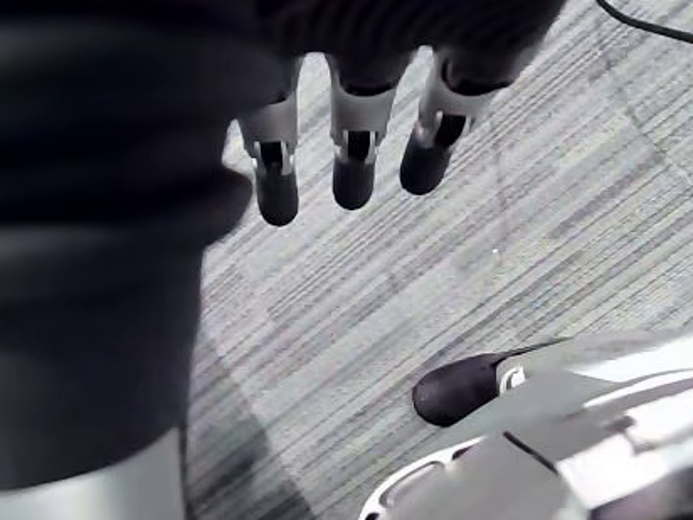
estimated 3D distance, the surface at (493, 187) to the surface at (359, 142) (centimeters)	50.4
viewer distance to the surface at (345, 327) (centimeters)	63.6
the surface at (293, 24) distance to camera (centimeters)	7.0
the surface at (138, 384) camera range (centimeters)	6.5
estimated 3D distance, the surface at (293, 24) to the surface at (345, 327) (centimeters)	57.7
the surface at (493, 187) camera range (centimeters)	63.4
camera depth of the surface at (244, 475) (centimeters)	62.2
